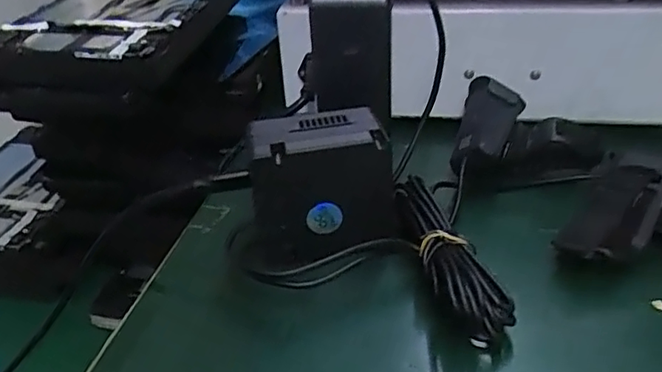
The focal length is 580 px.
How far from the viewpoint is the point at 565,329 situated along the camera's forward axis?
0.275 m

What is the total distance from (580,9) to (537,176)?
106mm

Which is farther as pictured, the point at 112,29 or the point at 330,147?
the point at 112,29

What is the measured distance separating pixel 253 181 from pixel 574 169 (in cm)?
20.7

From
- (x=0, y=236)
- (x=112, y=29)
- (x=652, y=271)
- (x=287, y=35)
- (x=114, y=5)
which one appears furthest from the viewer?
(x=0, y=236)

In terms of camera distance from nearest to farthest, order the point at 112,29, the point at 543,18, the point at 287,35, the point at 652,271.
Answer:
the point at 652,271 → the point at 543,18 → the point at 287,35 → the point at 112,29

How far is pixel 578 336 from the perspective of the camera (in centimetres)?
27.0

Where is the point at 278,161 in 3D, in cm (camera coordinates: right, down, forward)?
(-2.8, -1.3, 30.2)

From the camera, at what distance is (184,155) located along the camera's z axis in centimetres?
47.0

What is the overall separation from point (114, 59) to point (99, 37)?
0.047 m

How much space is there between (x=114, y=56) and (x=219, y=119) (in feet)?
0.304

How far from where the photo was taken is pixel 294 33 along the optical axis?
1.375 ft

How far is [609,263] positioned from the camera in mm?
296

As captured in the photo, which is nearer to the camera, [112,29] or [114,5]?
[112,29]

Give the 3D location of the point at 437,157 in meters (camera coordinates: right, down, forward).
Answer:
(0.081, -0.022, 0.441)

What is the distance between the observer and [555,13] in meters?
0.359

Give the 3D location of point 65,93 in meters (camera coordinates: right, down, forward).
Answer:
(-0.208, -0.073, 0.452)

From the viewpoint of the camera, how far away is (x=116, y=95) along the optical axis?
17.71 inches

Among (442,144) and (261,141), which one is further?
(442,144)

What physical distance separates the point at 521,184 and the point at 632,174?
0.081 m

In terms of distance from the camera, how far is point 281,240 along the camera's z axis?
1.053 feet

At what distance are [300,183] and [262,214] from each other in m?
0.033

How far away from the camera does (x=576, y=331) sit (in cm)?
27.2
